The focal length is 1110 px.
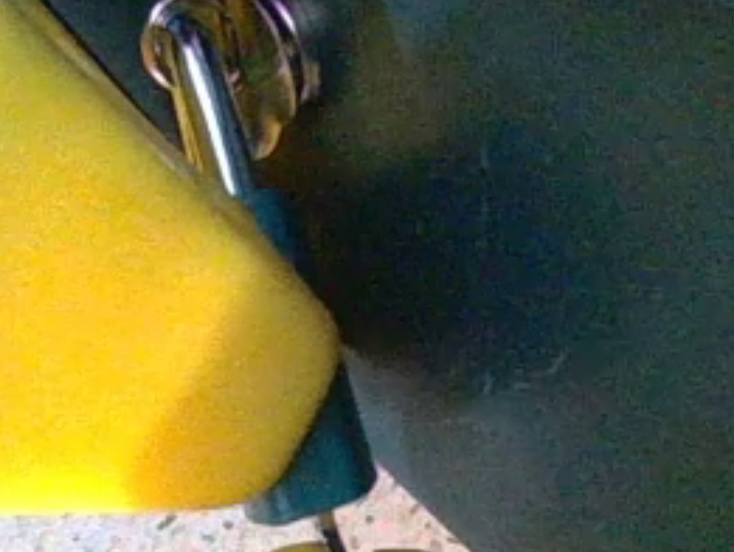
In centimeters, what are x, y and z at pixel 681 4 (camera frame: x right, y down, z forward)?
(1.5, -1.3, 5.2)

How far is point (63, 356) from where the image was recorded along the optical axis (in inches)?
2.69

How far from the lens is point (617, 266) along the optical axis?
2.55 inches

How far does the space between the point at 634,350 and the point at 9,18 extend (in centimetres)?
4.2

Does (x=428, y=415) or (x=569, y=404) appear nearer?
(x=569, y=404)

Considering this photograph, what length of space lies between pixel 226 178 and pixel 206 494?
0.079ft

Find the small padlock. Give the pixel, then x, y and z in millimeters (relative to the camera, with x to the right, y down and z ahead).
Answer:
(307,460), at (-4, 14, 83)

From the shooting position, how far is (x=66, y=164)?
0.066m

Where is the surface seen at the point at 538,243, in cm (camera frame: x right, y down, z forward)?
(1.1, -0.2, 7.1)

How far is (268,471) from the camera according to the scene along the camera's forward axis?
80 mm

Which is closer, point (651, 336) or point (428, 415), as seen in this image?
point (651, 336)

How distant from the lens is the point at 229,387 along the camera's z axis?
7.5cm

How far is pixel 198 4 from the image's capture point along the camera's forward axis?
9.2 cm

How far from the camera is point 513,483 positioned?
8.7 cm

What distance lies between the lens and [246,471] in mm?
79

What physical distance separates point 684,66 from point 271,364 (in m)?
0.036
